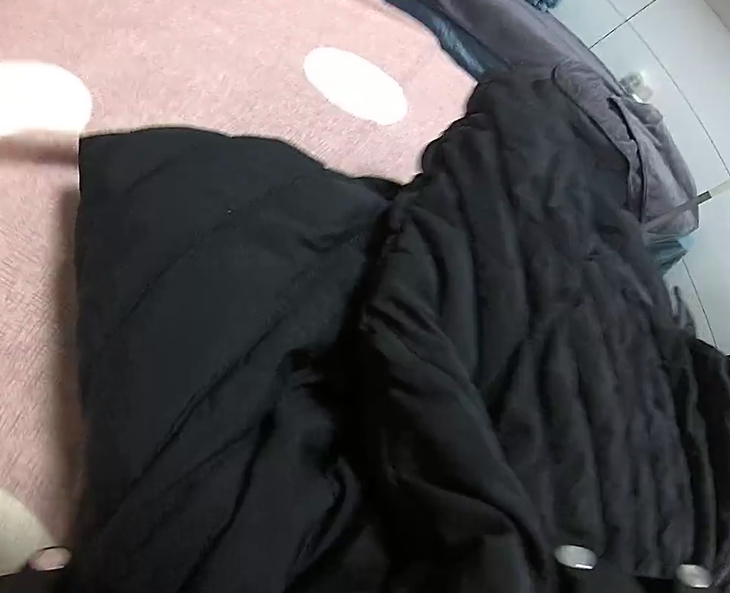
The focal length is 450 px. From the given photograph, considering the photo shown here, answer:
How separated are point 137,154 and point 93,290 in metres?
0.04

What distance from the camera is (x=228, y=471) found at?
0.271ft

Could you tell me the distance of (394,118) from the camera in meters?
0.26

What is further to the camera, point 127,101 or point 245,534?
point 127,101

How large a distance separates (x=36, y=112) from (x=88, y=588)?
0.15m

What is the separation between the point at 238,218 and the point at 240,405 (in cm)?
4.9

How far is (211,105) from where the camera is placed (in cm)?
17.1

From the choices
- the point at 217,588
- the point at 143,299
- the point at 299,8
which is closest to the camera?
the point at 217,588

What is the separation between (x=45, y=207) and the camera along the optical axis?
110 millimetres

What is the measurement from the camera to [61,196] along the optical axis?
11.4 cm

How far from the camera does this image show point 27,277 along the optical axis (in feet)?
0.33

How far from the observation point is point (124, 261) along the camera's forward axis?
0.09 m

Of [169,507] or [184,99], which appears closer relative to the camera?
[169,507]

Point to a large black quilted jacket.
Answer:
(391, 369)

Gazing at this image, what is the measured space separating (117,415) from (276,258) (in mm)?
56

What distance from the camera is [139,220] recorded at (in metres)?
0.10

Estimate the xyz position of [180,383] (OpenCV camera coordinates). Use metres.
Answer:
(-0.038, 0.017, 0.085)

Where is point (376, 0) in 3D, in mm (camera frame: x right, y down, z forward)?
(18, -266, 336)
